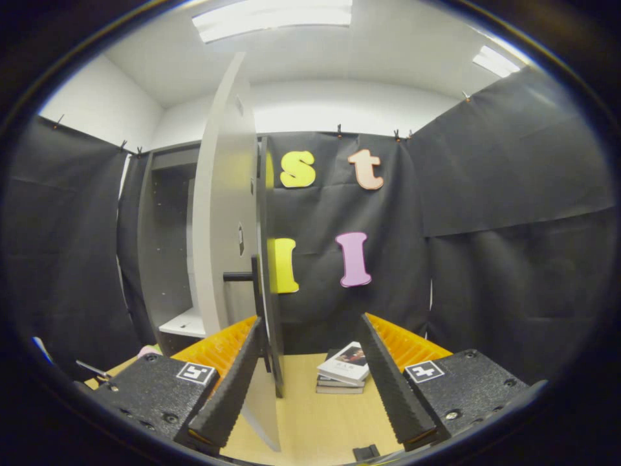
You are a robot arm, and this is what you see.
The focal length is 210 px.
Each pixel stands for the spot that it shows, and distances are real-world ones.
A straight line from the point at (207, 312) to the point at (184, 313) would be fifty-six centimetres long.
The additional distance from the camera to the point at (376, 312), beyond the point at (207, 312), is seventy centimetres.
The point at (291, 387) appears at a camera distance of fifty-five centimetres.
